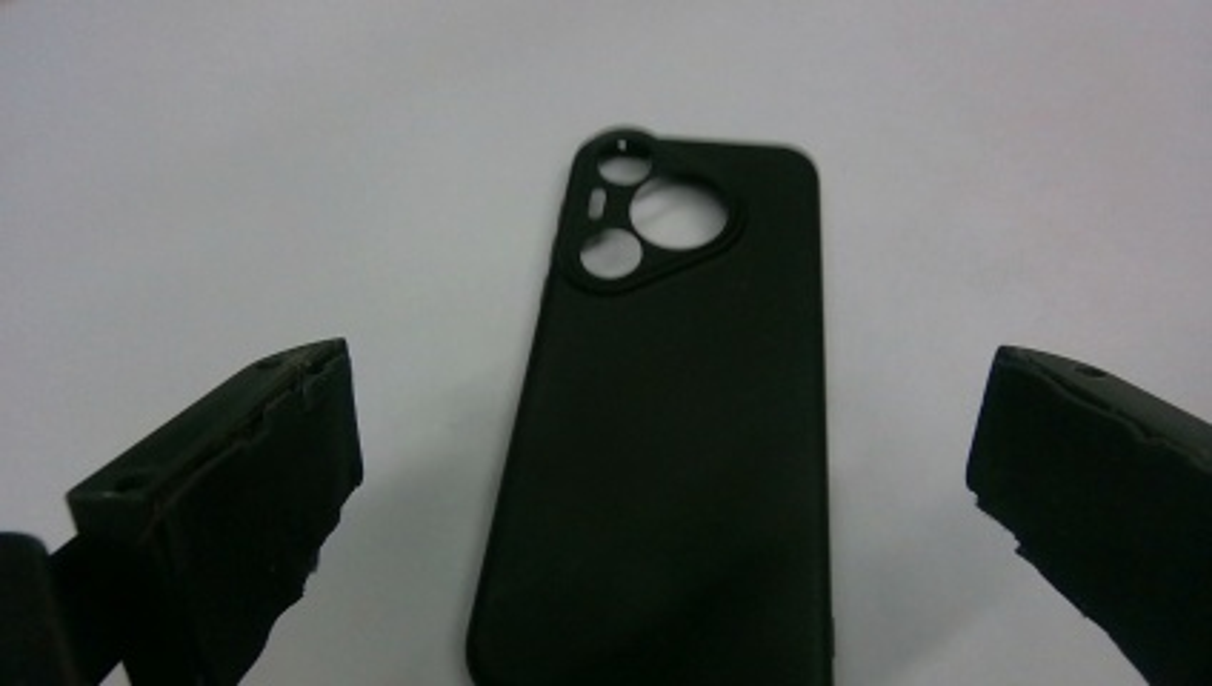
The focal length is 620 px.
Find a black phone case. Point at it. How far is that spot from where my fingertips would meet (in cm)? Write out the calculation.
Where the fingertips would meet: at (662, 378), depth ≈ 11.2 cm
Black phone case: at (653, 578), depth ≈ 13.7 cm
Forward = object depth − fingertip depth = 13.7 − 11.2 = 2.5 cm
Right of the fingertips ≈ 0.0 cm
Down from the fingertips ≈ 4.6 cm
Straight-line distance = √(forward² + right² + down²) = √(2.5² + 0.0² + 4.6²) = 5.2 cm
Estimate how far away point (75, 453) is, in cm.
16.4
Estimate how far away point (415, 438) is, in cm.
16.2
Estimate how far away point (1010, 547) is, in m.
0.14
